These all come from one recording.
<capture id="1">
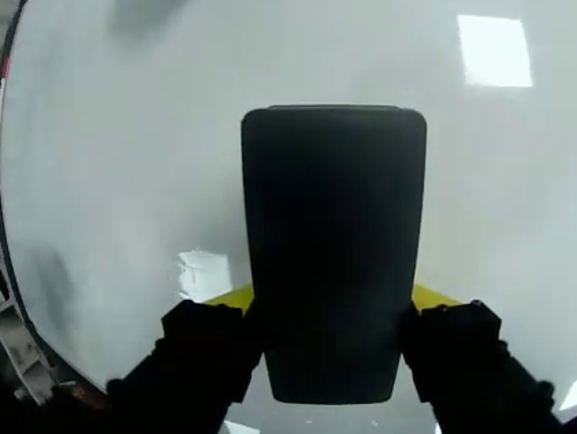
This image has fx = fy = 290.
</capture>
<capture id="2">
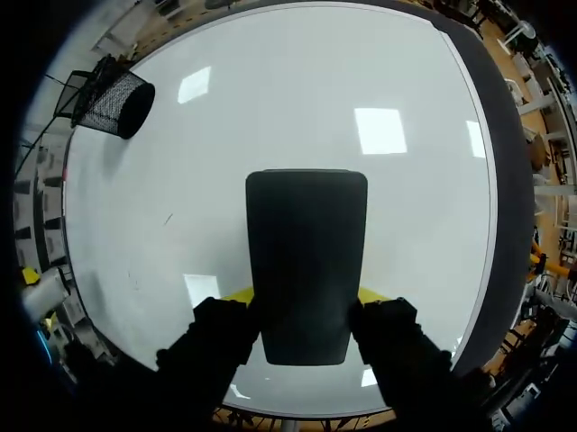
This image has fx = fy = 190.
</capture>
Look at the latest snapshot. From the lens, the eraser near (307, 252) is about 0.08 meters away.
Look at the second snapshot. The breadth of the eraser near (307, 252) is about 0.05 meters.
